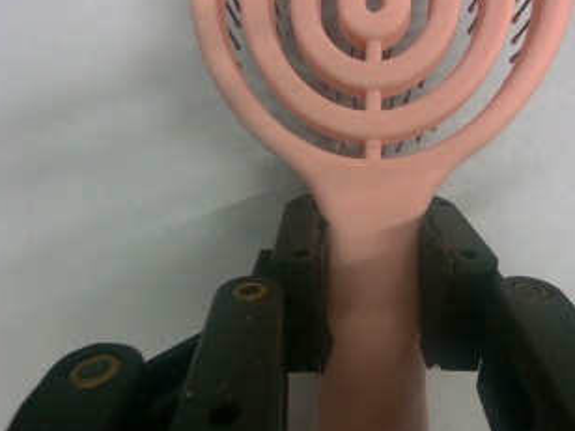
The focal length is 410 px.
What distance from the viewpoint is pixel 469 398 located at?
10.6 centimetres

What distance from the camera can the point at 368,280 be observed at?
7.8 cm

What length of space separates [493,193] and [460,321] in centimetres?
5.8

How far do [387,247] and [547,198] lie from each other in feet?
0.21

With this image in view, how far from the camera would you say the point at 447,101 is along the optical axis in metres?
0.07

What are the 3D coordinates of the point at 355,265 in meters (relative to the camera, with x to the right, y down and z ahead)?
(0.013, 0.010, 0.078)

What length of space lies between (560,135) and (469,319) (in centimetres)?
7.7

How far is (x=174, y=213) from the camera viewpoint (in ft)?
0.39

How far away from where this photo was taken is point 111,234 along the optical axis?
120 millimetres

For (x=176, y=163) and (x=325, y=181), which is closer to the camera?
(x=325, y=181)

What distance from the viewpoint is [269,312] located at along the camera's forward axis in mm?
63

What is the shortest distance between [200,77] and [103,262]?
0.06 metres

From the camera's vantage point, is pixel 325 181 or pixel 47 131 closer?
pixel 325 181

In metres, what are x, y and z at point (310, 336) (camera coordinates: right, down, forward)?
(0.004, 0.021, 0.071)

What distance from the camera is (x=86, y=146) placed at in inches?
4.79

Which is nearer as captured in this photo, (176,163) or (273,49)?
(273,49)

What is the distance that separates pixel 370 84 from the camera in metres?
0.07

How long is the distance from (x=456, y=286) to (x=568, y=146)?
7.7 centimetres

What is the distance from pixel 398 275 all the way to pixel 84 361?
54mm

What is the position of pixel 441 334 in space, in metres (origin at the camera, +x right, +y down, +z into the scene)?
(0.027, 0.021, 0.068)

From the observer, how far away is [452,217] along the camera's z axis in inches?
3.07
